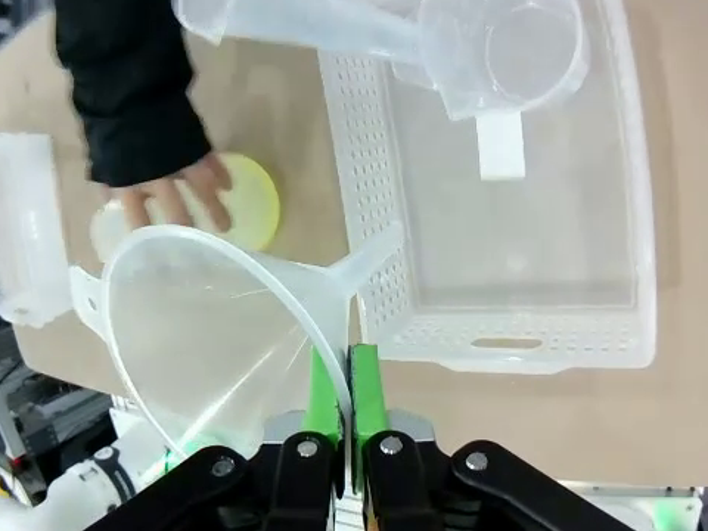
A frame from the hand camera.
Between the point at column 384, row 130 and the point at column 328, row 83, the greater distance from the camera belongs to the point at column 384, row 130.
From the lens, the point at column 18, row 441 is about 1625 mm away.
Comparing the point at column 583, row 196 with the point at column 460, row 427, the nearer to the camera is the point at column 583, row 196.
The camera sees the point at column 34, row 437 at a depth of 1697 mm.
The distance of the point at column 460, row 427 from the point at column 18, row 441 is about 1827 mm.
